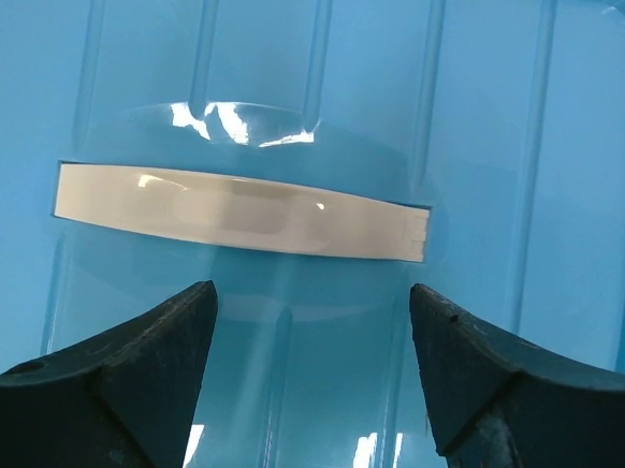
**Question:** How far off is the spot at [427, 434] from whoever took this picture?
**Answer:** It's roughly 15.4cm from the lens.

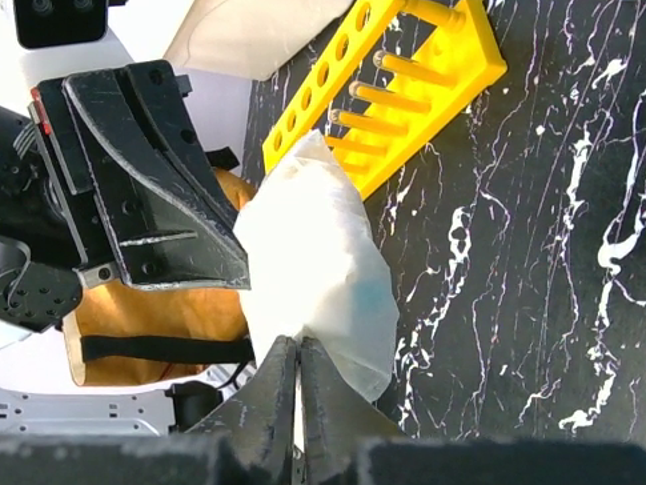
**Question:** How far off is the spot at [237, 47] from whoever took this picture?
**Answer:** It's roughly 69.3cm from the lens.

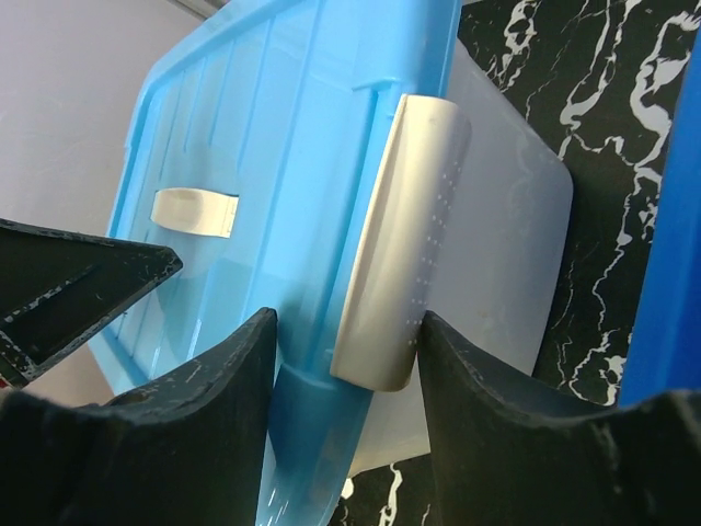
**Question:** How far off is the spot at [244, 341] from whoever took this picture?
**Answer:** It's roughly 11.2cm from the lens.

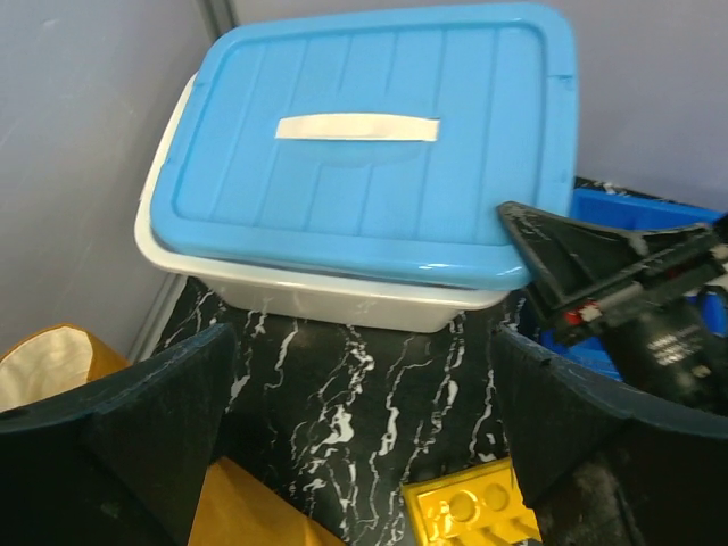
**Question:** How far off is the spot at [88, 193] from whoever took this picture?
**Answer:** It's roughly 41.7cm from the lens.

